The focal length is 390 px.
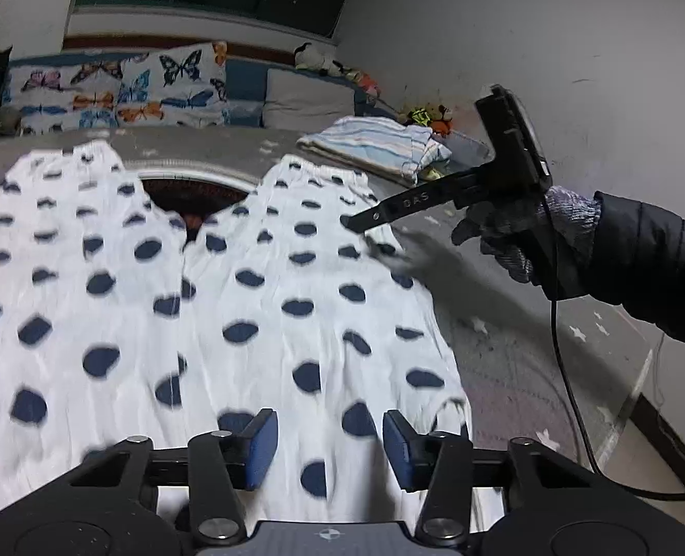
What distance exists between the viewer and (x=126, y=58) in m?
1.386

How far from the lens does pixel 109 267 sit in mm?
204

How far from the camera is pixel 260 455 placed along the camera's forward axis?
106 mm

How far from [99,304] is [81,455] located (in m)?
0.092

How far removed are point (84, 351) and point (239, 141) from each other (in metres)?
0.451

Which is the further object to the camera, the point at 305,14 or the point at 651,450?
the point at 305,14

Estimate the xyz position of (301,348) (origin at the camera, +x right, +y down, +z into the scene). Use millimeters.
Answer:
(-23, 39, 211)

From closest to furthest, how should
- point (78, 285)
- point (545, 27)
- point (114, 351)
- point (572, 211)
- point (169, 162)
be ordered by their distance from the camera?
point (114, 351), point (78, 285), point (572, 211), point (169, 162), point (545, 27)

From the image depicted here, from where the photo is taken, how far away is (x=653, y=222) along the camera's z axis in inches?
9.49

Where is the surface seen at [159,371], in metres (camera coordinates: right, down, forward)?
(-0.086, 0.042, 0.162)

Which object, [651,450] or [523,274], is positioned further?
[651,450]

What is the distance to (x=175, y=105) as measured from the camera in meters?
1.598

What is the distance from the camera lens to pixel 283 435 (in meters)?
0.160

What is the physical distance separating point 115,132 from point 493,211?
0.483 meters

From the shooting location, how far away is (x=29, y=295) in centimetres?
16.0

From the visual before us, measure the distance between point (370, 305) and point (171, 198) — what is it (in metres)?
0.209

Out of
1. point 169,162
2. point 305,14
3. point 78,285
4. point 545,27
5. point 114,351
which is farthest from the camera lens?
point 305,14

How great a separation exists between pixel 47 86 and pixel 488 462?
194.8 centimetres

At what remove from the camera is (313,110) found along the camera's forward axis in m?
2.066

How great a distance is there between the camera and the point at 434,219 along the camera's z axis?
18.88 inches

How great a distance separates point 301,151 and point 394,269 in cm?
31.9

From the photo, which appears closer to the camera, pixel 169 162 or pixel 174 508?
pixel 174 508

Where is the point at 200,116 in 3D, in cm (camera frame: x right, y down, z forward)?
(-68.3, -81.6, 169.2)
